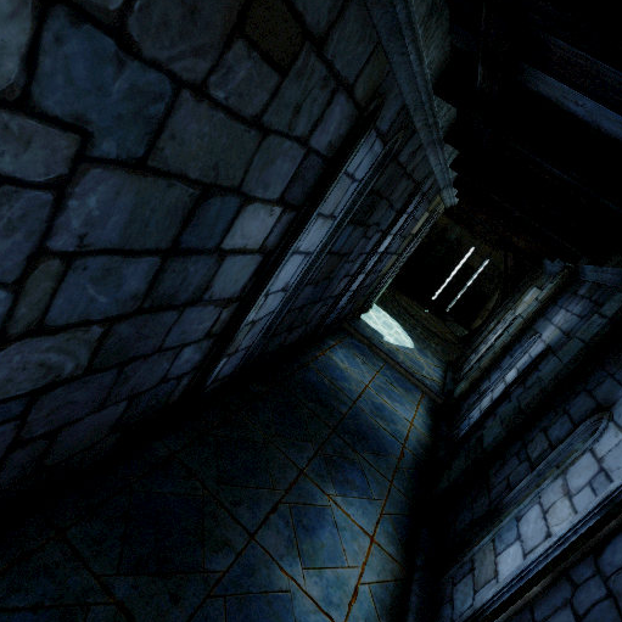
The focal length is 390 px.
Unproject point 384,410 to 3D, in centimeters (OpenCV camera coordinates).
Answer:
(135, 179, 718)

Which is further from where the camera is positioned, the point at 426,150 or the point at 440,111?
the point at 426,150

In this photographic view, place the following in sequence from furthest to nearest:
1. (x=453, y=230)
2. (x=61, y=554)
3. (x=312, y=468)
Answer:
(x=453, y=230) → (x=312, y=468) → (x=61, y=554)

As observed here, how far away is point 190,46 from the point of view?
4.82 feet

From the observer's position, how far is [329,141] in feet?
9.38

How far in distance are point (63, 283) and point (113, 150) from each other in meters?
0.66

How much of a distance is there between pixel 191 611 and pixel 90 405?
164 cm

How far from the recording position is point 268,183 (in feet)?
8.47

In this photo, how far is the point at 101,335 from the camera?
2294mm

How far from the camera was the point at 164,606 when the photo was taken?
2.90 metres

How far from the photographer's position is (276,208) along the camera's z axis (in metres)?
2.93

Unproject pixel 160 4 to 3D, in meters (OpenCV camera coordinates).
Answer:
(-0.51, -1.04, 1.27)

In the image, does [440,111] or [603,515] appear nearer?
[603,515]

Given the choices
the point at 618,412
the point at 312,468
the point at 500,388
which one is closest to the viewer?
the point at 618,412

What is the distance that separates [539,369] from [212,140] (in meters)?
5.73

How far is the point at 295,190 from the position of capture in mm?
2943

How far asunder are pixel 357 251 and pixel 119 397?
3.92 meters

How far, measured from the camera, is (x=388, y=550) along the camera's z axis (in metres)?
4.50

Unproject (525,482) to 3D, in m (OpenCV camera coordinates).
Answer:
(2.17, 1.72, 3.97)

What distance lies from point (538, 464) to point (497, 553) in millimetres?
979

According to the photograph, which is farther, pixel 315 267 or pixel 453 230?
pixel 453 230

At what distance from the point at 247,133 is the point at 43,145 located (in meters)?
1.04

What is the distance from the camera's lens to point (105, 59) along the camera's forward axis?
1.27 m
